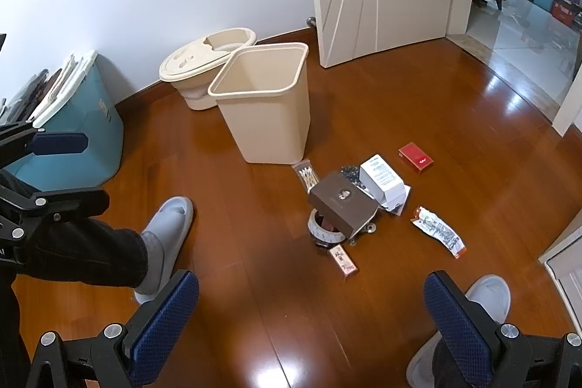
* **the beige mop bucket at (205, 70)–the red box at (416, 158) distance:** 699 millimetres
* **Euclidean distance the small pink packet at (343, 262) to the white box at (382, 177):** 194 millimetres
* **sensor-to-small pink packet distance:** 546 millimetres
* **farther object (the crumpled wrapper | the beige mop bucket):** the beige mop bucket
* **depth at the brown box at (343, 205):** 558 millimetres
